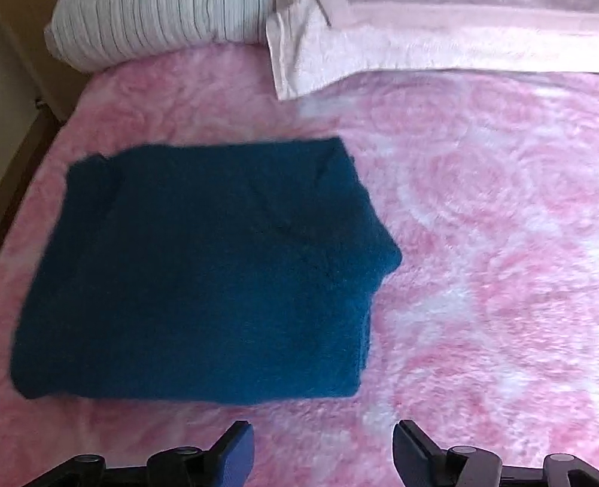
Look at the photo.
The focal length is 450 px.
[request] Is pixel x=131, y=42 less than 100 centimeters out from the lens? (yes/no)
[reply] yes
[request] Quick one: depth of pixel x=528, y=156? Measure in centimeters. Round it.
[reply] 44 centimeters
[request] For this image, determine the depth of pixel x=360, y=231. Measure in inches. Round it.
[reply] 13 inches
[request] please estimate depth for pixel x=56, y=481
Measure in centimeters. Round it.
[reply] 7 centimeters
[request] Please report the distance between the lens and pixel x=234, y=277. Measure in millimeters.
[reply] 302 millimeters
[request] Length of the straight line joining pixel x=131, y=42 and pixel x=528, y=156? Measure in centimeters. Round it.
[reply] 54 centimeters
